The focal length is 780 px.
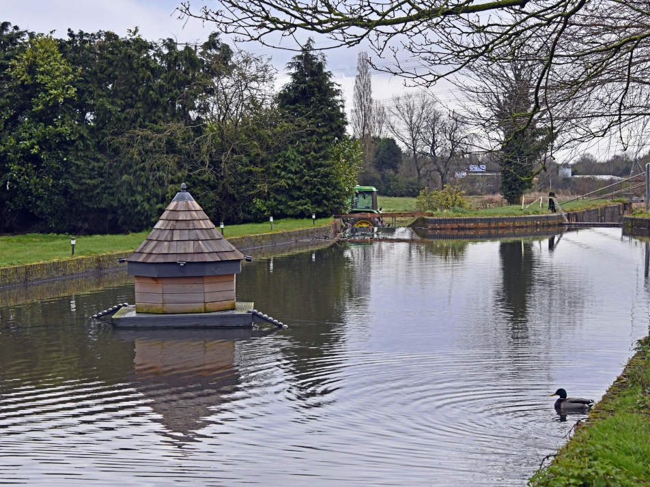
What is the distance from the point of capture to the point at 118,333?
15.2 m

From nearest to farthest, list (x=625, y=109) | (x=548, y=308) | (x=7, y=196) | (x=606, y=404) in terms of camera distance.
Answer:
1. (x=606, y=404)
2. (x=625, y=109)
3. (x=548, y=308)
4. (x=7, y=196)

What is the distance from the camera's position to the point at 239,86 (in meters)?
41.8

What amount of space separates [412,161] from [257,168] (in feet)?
115

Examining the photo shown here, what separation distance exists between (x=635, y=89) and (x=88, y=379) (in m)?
9.70

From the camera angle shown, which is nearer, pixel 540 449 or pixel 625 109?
pixel 540 449

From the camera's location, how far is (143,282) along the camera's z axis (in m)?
15.7

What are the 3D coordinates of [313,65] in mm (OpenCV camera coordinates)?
(-631, -10000, 43841)

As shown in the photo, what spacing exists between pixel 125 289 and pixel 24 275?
2839 mm

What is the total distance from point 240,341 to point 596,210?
1544 inches

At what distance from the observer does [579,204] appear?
49411 millimetres

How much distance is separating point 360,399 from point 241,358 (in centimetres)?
326

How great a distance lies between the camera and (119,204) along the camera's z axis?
38.4 metres

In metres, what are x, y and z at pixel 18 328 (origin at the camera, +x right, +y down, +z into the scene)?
(-6.18, 1.71, 15.73)

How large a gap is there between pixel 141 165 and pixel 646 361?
31083mm

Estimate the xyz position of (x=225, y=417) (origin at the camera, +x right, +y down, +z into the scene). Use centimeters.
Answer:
(-122, 214, 963)

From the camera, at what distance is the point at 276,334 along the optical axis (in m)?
15.1

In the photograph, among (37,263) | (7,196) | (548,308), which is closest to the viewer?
(548,308)

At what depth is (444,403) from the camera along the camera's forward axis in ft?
33.1

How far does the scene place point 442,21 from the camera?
8930mm

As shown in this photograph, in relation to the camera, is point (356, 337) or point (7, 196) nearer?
point (356, 337)

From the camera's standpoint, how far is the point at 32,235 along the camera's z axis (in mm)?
34858

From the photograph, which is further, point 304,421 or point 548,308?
point 548,308
